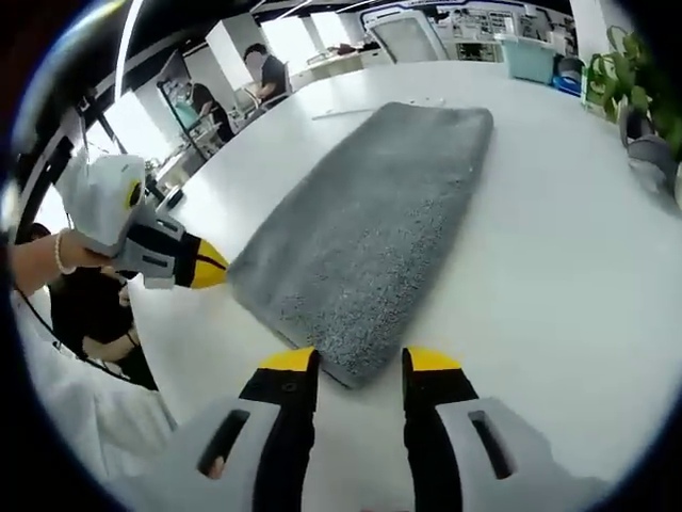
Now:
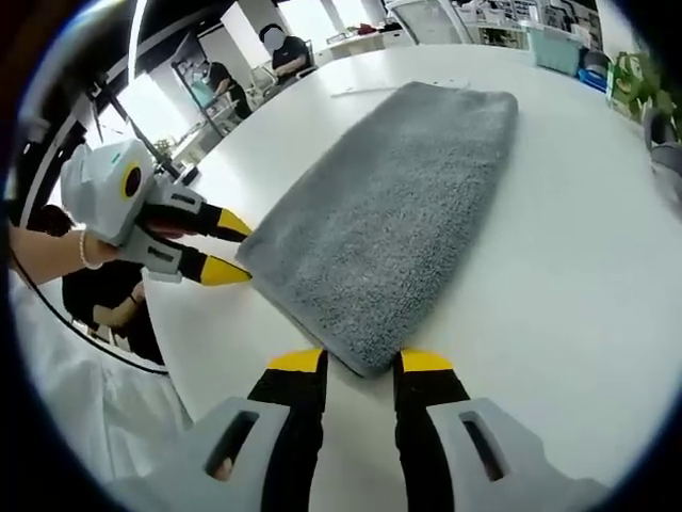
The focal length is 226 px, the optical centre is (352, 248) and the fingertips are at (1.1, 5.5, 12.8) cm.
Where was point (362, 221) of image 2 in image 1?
[341, 240]
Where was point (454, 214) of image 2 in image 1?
[427, 231]
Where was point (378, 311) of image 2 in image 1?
[359, 327]
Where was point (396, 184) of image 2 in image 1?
[373, 203]
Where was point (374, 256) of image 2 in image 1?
[352, 273]
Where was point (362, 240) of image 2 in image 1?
[341, 258]
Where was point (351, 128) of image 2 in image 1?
[331, 150]
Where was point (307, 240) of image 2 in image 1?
[290, 260]
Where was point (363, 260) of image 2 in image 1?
[343, 278]
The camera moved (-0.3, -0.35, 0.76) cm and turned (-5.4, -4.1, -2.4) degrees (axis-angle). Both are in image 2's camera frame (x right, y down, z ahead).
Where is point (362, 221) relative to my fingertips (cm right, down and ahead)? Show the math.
Same point in image 1: (341, 240)
Lens distortion: small
With the camera's turn undone = (341, 240) rotated by (5.4, 4.1, 2.4) degrees = (358, 218)
Shift in x = 358 − 362 = -4 px, too small to triangulate
Depth by eye ≈ 16.3 cm
Right of the camera = (x − centre x) × depth ÷ focal length = (362 − 352) × 16.3 ÷ 226 = 0.7 cm
Down from the camera = (y − centre y) × depth ÷ focal length = (221 − 248) × 16.3 ÷ 226 = -1.9 cm
From the fingertips = (right, down, depth) − fingertips = (0.7, -1.9, 16.3) − (1.1, 5.5, 12.8) = (-0.4, -7.4, 3.5) cm
Would closing now pinch that exact spot? no
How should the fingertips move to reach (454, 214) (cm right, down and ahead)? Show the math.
Same point in image 1: (427, 231)
Lens distortion: small
With the camera's turn undone = (427, 231) rotated by (5.4, 4.1, 2.4) degrees = (448, 212)
Shift in x = 448 − 454 = -6 px, too small to triangulate
Depth by eye ≈ 14.0 cm
Right of the camera ≈ 6.9 cm
Down from the camera ≈ -2.3 cm
From the fingertips = (right, down, depth) − fingertips = (6.9, -2.3, 14.0) − (1.1, 5.5, 12.8) = (5.8, -7.8, 1.2) cm
Would closing now pinch that exact spot? no
